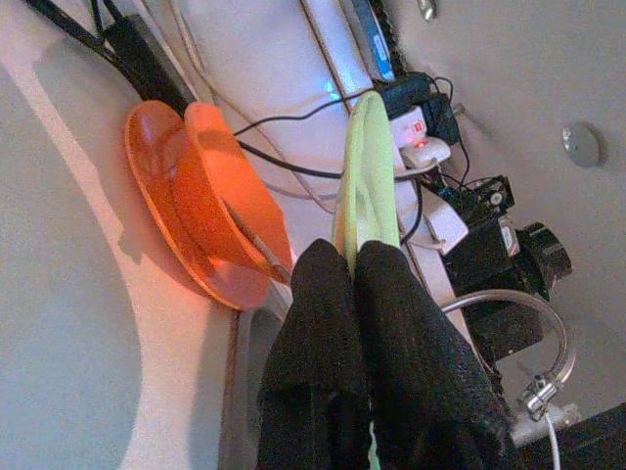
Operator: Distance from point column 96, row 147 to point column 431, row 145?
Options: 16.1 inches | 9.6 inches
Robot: 16.1 inches
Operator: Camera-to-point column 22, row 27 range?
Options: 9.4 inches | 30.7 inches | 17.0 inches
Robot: 9.4 inches
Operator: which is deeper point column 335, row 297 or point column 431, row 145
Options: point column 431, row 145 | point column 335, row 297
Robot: point column 431, row 145
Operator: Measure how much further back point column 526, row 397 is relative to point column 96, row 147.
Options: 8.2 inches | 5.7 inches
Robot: 8.2 inches
